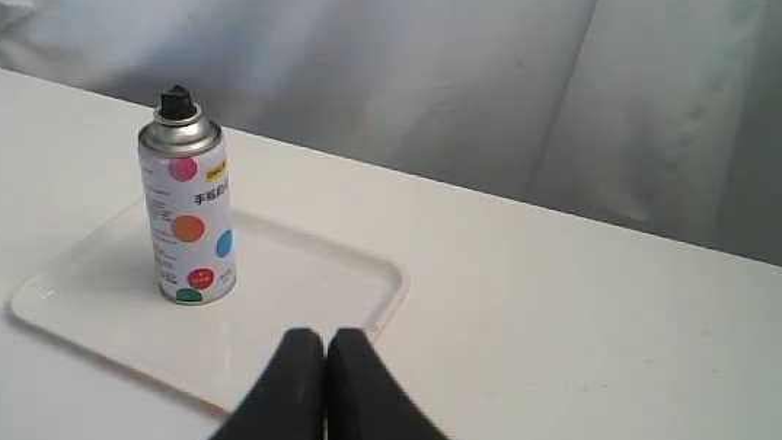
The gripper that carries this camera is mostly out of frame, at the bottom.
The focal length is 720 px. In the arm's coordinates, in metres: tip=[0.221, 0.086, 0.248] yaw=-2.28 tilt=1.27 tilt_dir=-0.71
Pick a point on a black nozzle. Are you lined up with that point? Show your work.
Black nozzle: at (178, 107)
Spot straight below the gripper: below the picture
Gap right in the picture ≈ -0.085 m
Gap up in the picture ≈ 0.338 m
Picture right, in the arm's axes = (cos(yaw), sin(yaw)) = (cos(-2.28), sin(-2.28)) = (-0.651, -0.759)
Picture up, in the arm's axes = (-sin(yaw), cos(yaw)) = (0.759, -0.651)
Move = gap right * picture right + gap up * picture up = -0.085 * (-0.651, -0.759) + 0.338 * (0.759, -0.651) = (0.312, -0.156) m
New position = tip + move = (0.221, 0.086) + (0.312, -0.156) = (0.533, -0.070) m
Length of the move = sqrt(0.312^2 + (-0.156)^2) = 0.349 m
Lined up (within 0.02 m)? 0.349 >= 0.02, so no
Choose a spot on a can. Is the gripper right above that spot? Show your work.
Can: at (181, 146)
Spot straight below the gripper: below the picture
Gap right in the picture ≈ -0.081 m
Gap up in the picture ≈ 0.319 m
Picture right, in the arm's axes = (cos(yaw), sin(yaw)) = (cos(-2.28), sin(-2.28)) = (-0.651, -0.759)
Picture up, in the arm's axes = (-sin(yaw), cos(yaw)) = (0.759, -0.651)
Move = gap right * picture right + gap up * picture up = -0.081 * (-0.651, -0.759) + 0.319 * (0.759, -0.651) = (0.295, -0.146) m
New position = tip + move = (0.221, 0.086) + (0.295, -0.146) = (0.516, -0.060) m
Length of the move = sqrt(0.295^2 + (-0.146)^2) = 0.329 m
Lined up (within 0.02 m)? 0.329 >= 0.02, so no
